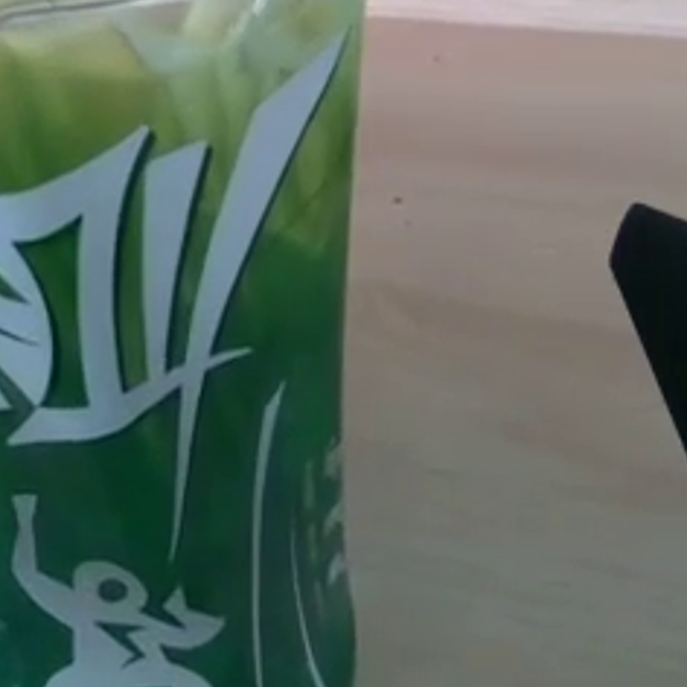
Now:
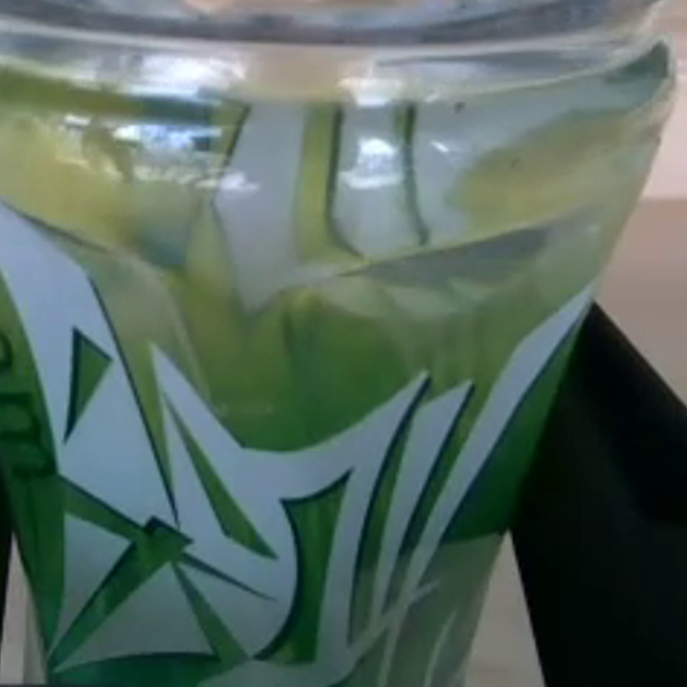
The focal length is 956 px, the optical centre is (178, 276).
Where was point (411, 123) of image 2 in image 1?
moved
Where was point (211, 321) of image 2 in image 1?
moved
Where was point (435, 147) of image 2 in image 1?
moved
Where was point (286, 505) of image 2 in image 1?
moved
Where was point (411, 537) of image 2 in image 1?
on the gripper
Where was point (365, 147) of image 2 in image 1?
moved
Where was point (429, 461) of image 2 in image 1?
on the gripper
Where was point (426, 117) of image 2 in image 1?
moved
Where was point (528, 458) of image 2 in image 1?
on the gripper
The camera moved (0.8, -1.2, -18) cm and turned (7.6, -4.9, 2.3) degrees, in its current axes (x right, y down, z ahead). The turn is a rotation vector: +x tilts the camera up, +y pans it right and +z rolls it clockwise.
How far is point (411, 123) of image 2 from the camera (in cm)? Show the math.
Match in image 1: it moved, so can't triangulate
Estimated depth ≈ 7.1 cm
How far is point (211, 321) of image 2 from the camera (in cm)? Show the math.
Match in image 1: it moved, so can't triangulate
Estimated depth ≈ 7.4 cm
